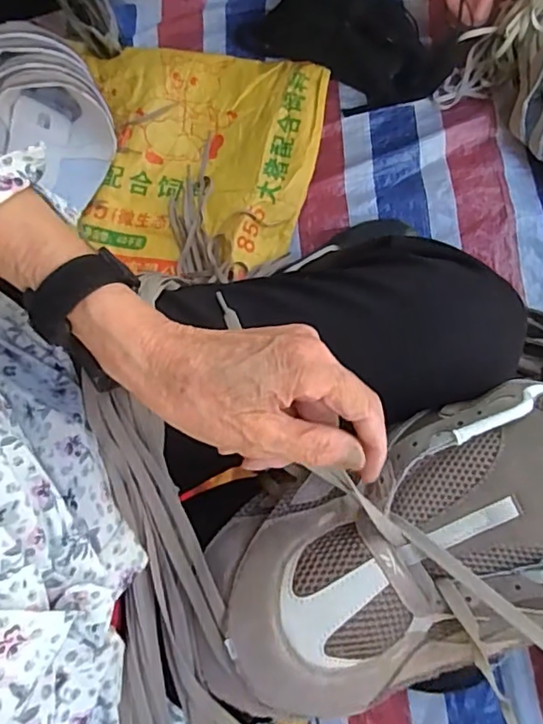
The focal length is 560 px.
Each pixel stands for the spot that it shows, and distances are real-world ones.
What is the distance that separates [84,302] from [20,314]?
126 mm

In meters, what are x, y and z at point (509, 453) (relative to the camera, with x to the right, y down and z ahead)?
(0.132, 0.048, 0.315)

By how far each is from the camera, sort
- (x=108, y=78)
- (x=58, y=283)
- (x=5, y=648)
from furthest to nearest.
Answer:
(x=108, y=78) → (x=58, y=283) → (x=5, y=648)

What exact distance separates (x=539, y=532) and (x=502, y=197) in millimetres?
633

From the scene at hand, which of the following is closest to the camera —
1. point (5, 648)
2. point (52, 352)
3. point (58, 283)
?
point (5, 648)

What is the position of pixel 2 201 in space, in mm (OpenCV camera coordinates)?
(-138, -84, 282)

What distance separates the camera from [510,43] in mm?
766

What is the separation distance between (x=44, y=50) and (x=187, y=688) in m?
0.806

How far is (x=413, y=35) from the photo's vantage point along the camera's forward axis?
32.95 inches

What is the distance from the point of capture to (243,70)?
2.837 ft

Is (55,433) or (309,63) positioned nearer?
(55,433)

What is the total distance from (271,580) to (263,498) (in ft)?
0.243

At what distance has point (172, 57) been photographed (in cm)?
87.3

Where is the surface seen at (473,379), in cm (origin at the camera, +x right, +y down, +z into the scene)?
(12.7, 0.8, 35.0)

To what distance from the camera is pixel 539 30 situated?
0.723m

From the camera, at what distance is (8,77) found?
72.1 cm

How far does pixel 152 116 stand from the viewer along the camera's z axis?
2.827 ft

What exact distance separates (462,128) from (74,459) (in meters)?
0.766

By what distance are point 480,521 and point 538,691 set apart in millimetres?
591

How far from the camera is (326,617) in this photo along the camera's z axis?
1.011 feet

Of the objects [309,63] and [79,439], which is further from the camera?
[309,63]

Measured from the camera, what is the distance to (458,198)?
80.9 centimetres

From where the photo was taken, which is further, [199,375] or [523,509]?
[523,509]
